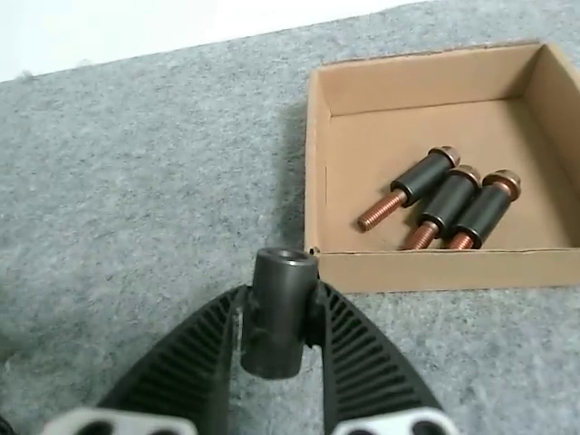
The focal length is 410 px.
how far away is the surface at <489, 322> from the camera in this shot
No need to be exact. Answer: It's 0.19 meters away.
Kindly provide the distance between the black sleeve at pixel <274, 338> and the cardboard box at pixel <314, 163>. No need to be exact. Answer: Roughly 0.12 meters.
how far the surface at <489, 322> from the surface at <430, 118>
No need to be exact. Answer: roughly 0.15 meters
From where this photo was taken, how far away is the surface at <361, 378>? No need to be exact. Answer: 0.09 meters from the camera.
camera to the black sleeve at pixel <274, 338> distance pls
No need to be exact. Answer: About 0.12 meters.
